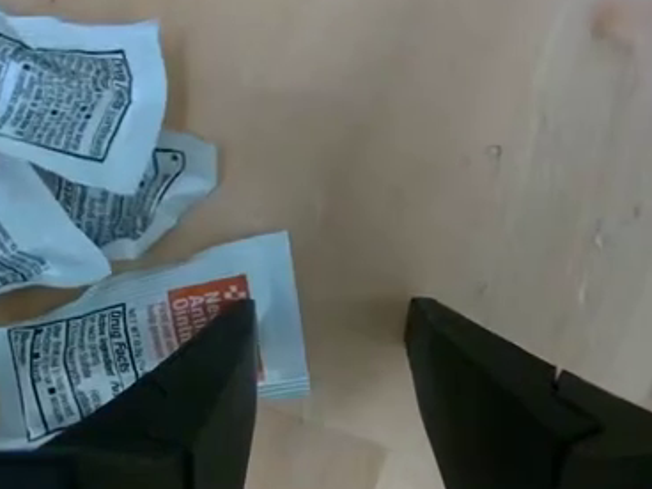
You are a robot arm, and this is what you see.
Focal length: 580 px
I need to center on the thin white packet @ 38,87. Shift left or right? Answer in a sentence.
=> Relative to the end effector, the thin white packet @ 38,87 falls on the left.
